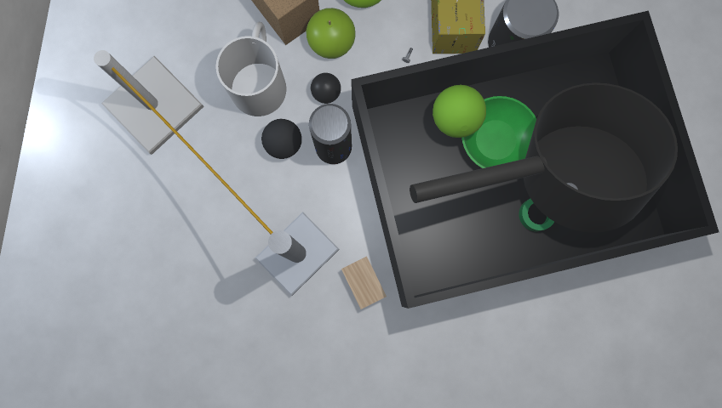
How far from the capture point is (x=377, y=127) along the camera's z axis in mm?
945

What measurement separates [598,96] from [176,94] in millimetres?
585

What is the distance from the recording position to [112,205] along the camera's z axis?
3.052 feet

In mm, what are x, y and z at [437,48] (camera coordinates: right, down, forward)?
(111, -226, 943)

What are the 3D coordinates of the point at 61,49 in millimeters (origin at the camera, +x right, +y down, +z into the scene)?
(-444, -229, 962)

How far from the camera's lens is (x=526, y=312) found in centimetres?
91.2

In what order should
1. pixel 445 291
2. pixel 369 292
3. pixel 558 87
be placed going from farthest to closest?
pixel 558 87
pixel 369 292
pixel 445 291

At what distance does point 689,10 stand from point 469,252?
49.8 centimetres

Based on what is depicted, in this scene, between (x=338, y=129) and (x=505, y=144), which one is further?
(x=505, y=144)

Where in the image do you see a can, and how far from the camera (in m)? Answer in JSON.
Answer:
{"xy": [524, 20], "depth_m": 0.856}

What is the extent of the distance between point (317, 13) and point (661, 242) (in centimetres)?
55.1

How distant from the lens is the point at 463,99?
33.17 inches

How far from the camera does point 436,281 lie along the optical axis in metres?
0.915

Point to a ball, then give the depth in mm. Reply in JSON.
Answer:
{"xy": [325, 87], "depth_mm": 911}

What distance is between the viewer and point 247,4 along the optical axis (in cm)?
97.3

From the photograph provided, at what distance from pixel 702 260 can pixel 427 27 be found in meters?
0.520

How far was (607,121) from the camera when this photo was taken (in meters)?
0.883

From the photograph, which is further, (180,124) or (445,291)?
(180,124)

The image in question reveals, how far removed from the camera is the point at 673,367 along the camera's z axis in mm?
903
